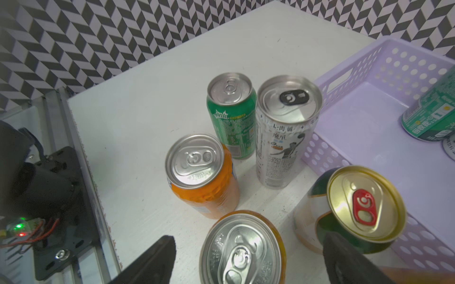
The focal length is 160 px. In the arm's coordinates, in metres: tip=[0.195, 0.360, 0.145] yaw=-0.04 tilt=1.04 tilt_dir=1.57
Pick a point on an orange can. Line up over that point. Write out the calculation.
Orange can: pixel (242, 247)
Where the gripper would land: (247, 242)
Offset right in the picture ≈ -0.004 m
Offset up in the picture ≈ -0.003 m
Picture right, in the arm's axes = (cos(yaw), sin(yaw)) = (cos(-0.04), sin(-0.04)) = (0.999, -0.040)
Picture up, in the arm's axes = (-sin(yaw), cos(yaw)) = (0.040, 0.999)
Move = offset right * picture right + offset up * picture up = -0.004 * (0.999, -0.040) + (-0.003) * (0.040, 0.999) = (-0.004, -0.003) m
Target = tip + move = (0.195, 0.360) + (-0.004, -0.003) = (0.191, 0.357) m
Length of the move = sqrt((-0.004)^2 + (-0.003)^2) = 0.005 m
Lined up before the move (within 0.02 m)? 0.005 < 0.02, so yes
